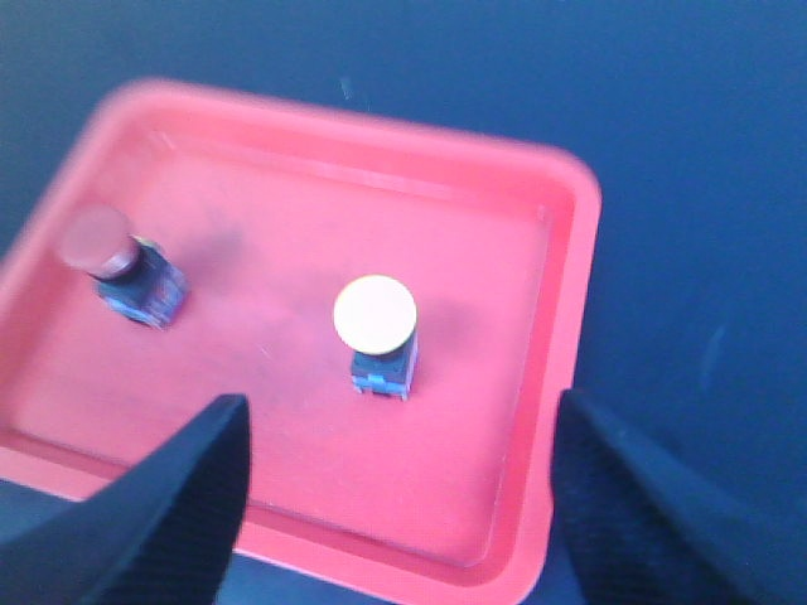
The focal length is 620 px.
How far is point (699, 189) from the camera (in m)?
0.407
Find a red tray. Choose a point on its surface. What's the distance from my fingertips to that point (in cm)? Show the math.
Where the fingertips would meet: at (404, 438), depth ≈ 12.0 cm
Red tray: at (416, 501), depth ≈ 32.5 cm
Forward = object depth - fingertip depth = 32.5 - 12.0 = 20.5 cm
Right of the fingertips ≈ 0.7 cm
Down from the fingertips ≈ 8.4 cm
Distance = sqrt(forward^2 + right^2 + down^2) = sqrt(20.5^2 + 0.7^2 + 8.4^2) = 22.2 cm
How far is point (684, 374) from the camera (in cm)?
35.0
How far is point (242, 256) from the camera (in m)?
0.402
